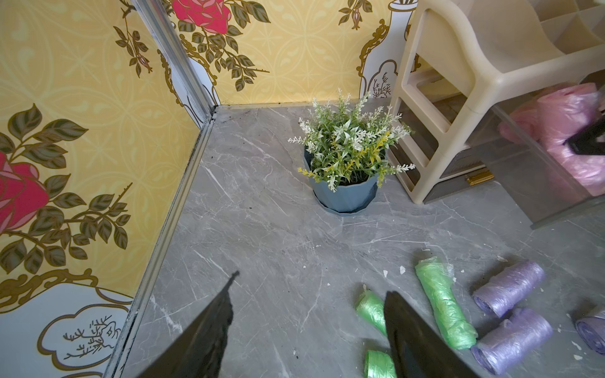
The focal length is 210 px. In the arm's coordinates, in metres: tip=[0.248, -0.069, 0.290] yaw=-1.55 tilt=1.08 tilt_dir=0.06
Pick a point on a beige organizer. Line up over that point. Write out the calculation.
Beige organizer: at (505, 49)
Where the gripper would land: (316, 329)
Offset right in the image ≈ 0.253 m
Offset up in the image ≈ 0.271 m
Image right, in the arm's axes = (cos(yaw), sin(yaw)) = (cos(-1.55), sin(-1.55)) = (0.021, -1.000)
Image up, in the arm's axes = (-sin(yaw), cos(yaw)) = (1.000, 0.021)
Move = offset right · image right + offset up · image up = 0.253 · (0.021, -1.000) + 0.271 · (1.000, 0.021) = (0.276, -0.247) m
Goal = tip + move = (0.248, -0.069) + (0.276, -0.247) = (0.524, -0.316) m
Distance to move = √(0.276² + (-0.247)²) = 0.370 m
Lined up before the move (within 0.02 m)? 0.370 ≥ 0.02, so no
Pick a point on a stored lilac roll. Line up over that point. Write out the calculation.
Stored lilac roll: at (507, 288)
Where the gripper would land: (316, 329)
Offset right in the image ≈ 0.277 m
Offset up in the image ≈ 0.044 m
Image right, in the arm's axes = (cos(yaw), sin(yaw)) = (cos(-1.55), sin(-1.55)) = (0.021, -1.000)
Image up, in the arm's axes = (-sin(yaw), cos(yaw)) = (1.000, 0.021)
Move = offset right · image right + offset up · image up = 0.277 · (0.021, -1.000) + 0.044 · (1.000, 0.021) = (0.050, -0.276) m
Goal = tip + move = (0.248, -0.069) + (0.050, -0.276) = (0.298, -0.345) m
Distance to move = √(0.050² + (-0.276)²) = 0.280 m
Lined up before the move (within 0.02 m)? 0.280 ≥ 0.02, so no
